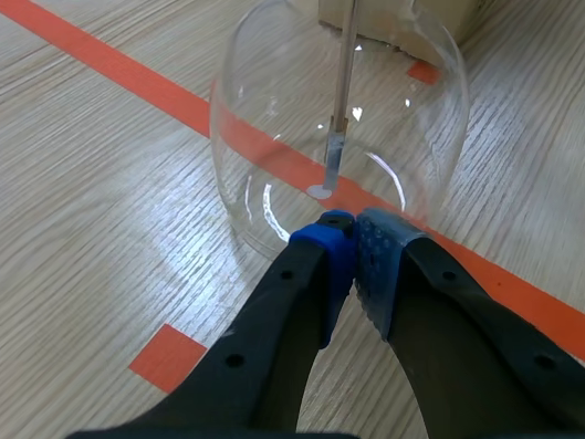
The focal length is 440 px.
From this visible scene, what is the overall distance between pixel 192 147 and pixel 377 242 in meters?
0.139

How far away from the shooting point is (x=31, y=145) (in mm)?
220

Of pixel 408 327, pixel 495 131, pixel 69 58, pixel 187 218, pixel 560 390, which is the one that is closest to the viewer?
pixel 560 390

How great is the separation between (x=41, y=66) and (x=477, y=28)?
0.276 metres

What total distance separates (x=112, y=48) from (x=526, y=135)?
24.7 cm

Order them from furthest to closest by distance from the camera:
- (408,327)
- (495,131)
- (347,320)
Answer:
1. (495,131)
2. (347,320)
3. (408,327)

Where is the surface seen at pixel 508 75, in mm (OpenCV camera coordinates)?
(136, -91, 262)

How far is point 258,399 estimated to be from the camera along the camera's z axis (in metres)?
0.062

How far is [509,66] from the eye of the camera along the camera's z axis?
267mm

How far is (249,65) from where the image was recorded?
25.8 cm

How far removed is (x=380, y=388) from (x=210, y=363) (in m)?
0.108

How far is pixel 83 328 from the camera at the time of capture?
0.170 metres

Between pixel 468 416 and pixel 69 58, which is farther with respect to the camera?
pixel 69 58

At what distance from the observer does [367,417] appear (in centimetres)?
15.3

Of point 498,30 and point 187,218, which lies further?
point 498,30

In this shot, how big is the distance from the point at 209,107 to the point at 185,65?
0.039 metres

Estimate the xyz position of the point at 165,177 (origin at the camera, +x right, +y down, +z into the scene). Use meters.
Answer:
(-0.060, -0.020, 0.211)

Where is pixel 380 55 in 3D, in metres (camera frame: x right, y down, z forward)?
(0.056, -0.103, 0.269)

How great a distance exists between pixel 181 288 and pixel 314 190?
75mm

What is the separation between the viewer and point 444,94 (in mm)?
250

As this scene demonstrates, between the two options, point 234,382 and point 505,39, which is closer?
point 234,382

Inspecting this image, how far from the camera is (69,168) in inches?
8.37

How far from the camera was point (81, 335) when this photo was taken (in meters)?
0.169
